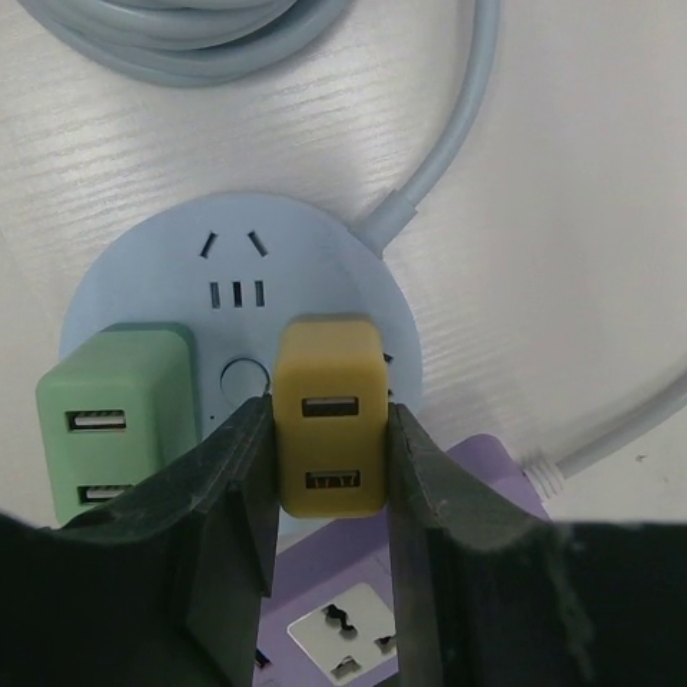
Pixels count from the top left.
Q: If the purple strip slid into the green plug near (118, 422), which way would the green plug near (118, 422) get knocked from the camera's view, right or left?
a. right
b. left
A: b
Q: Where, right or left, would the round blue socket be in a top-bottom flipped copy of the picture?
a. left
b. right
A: a
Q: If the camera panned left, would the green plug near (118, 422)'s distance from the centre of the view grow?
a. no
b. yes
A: a
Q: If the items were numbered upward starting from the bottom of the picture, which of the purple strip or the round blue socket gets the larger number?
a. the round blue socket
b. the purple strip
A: a
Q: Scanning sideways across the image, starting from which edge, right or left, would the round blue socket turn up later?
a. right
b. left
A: a
